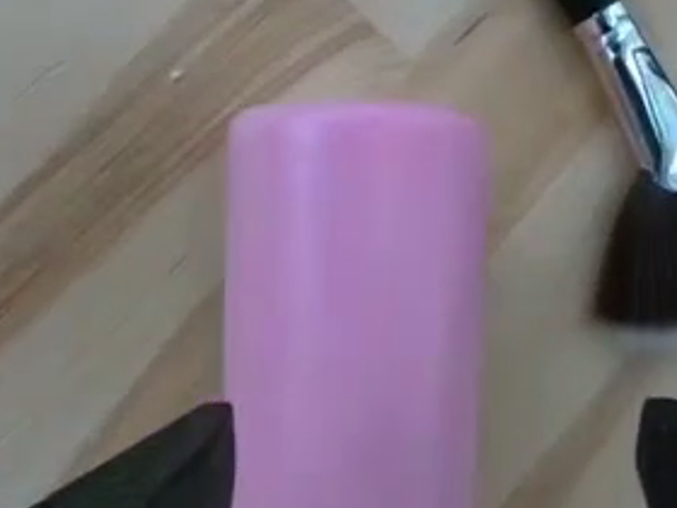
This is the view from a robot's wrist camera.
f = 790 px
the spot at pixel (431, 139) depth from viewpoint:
12.2 cm
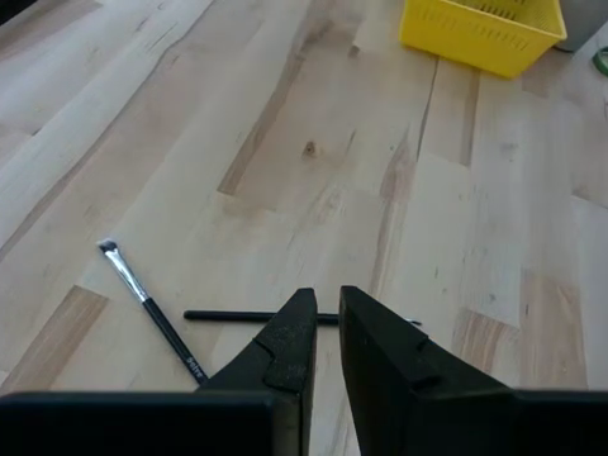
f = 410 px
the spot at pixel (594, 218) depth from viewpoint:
33.0 cm
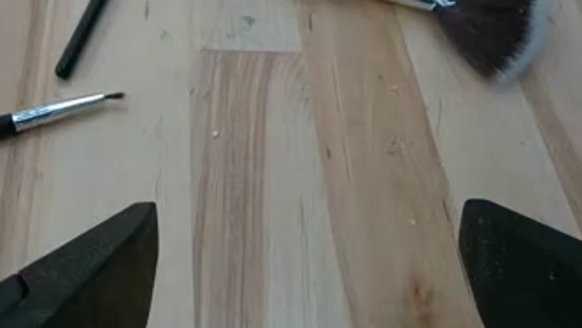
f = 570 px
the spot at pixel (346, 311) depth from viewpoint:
16.5 cm
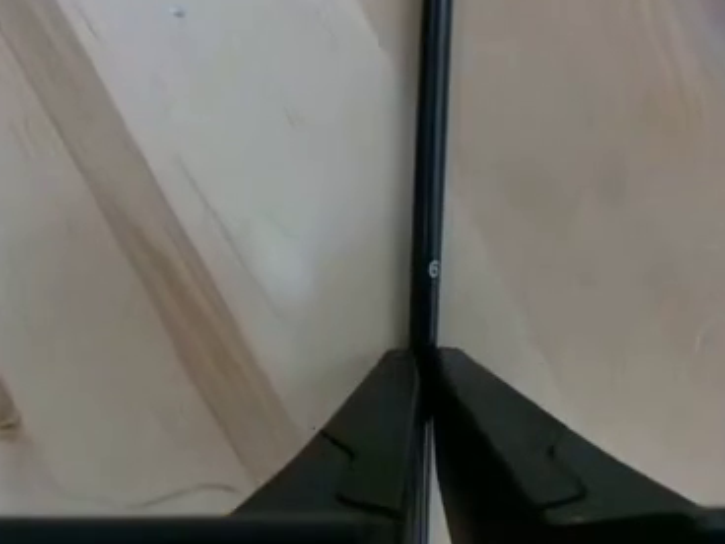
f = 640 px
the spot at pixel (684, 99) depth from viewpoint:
10.3 cm
